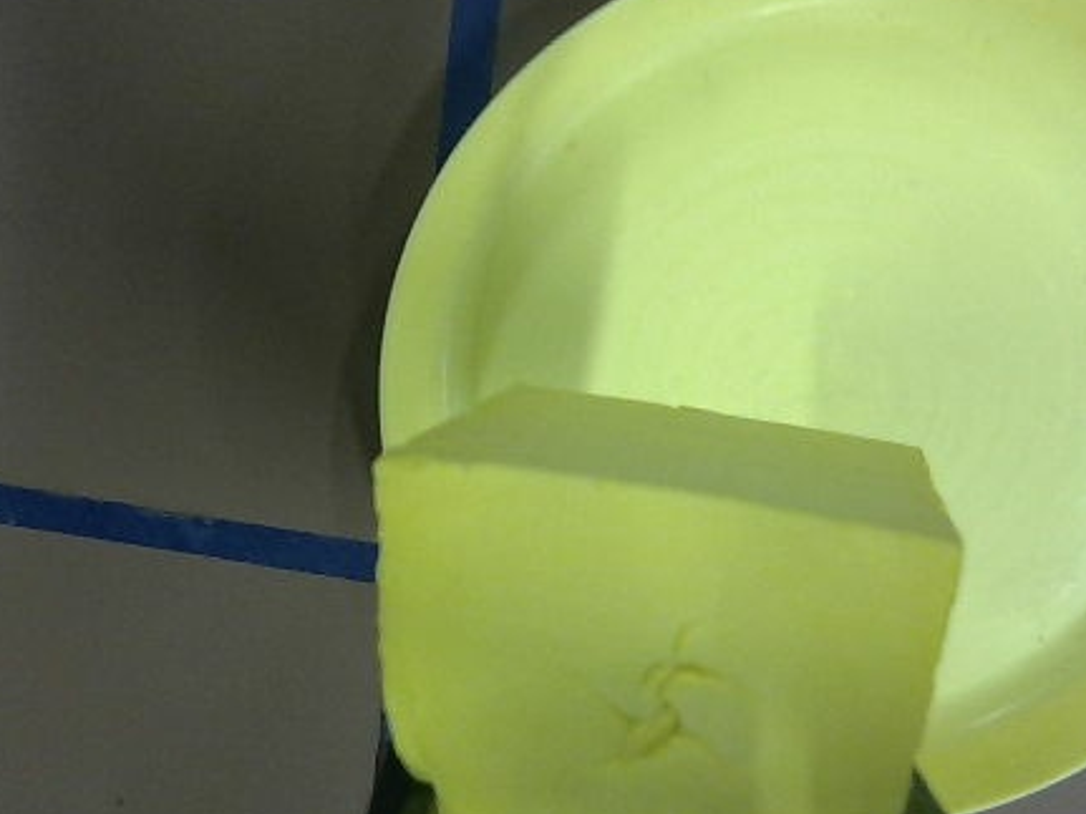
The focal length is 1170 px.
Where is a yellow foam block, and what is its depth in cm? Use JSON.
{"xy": [663, 696], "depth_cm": 12.5}
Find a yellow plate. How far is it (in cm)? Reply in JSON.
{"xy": [951, 263], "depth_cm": 23.4}
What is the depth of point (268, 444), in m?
0.265
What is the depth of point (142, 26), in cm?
24.6
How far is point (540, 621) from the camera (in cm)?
12.6
